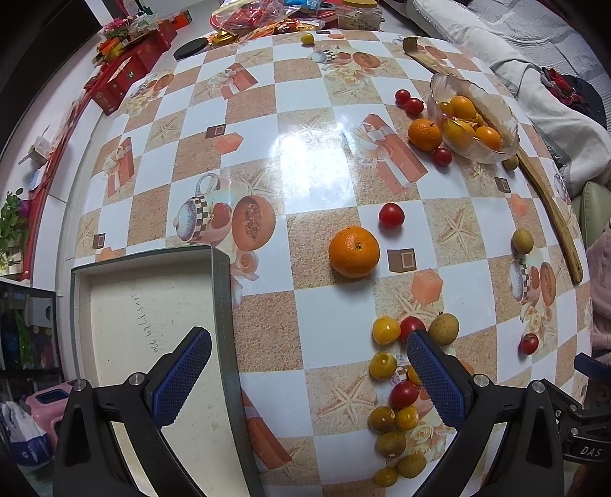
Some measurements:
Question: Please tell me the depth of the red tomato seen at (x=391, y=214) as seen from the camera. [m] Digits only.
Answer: 0.182

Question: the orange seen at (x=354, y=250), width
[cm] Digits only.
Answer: 3.8

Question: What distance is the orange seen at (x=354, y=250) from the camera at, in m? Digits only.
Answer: 0.163

